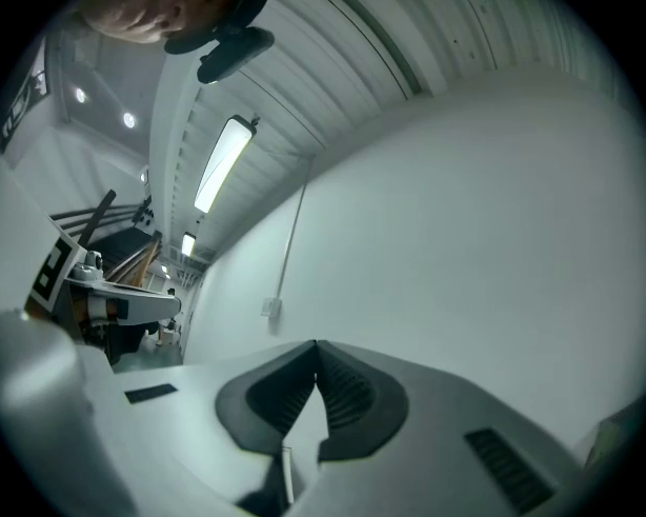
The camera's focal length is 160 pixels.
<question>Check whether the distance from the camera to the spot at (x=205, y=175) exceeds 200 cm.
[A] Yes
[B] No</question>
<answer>B</answer>
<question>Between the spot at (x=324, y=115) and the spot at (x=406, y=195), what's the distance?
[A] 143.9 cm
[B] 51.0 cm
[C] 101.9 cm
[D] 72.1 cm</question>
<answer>C</answer>
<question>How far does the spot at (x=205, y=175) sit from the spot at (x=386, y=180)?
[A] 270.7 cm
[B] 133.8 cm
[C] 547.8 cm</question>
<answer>B</answer>
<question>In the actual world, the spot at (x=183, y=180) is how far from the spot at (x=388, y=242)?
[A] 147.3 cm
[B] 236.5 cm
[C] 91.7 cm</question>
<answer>B</answer>
